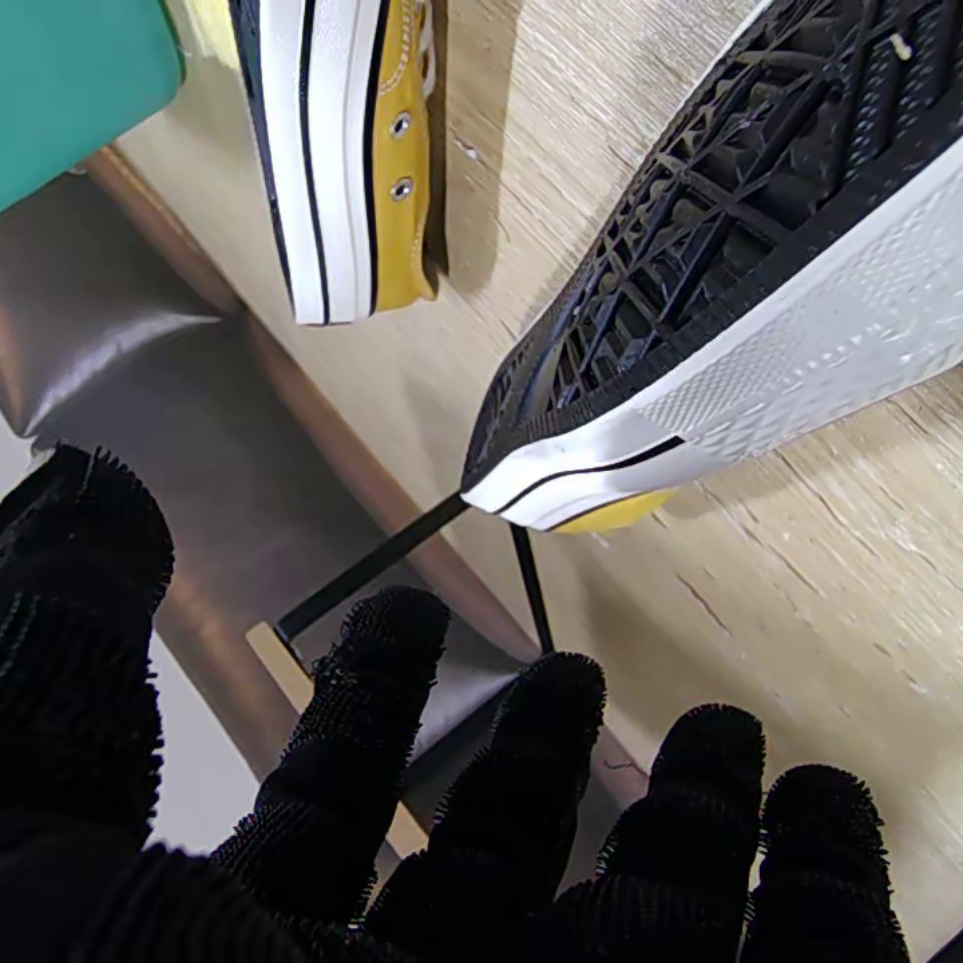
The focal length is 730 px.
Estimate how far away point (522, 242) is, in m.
0.263
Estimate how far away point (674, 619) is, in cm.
32.8
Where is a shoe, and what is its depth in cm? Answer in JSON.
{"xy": [335, 55], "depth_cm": 21.0}
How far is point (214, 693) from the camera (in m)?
0.540
